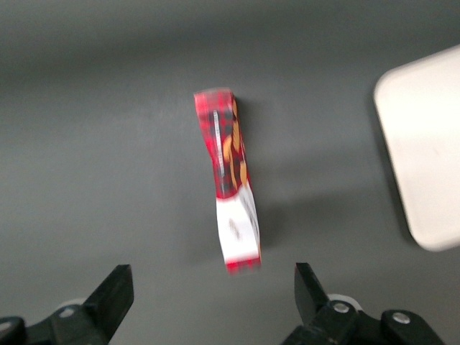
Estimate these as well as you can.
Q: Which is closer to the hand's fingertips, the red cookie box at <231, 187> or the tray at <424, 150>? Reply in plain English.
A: Of the red cookie box at <231, 187> and the tray at <424, 150>, the one the claw is nearest to is the red cookie box.
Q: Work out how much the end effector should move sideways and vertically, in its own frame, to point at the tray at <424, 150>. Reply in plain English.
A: To center the tray at <424, 150> on the tool axis, the gripper moves 293 mm right and 49 mm up.
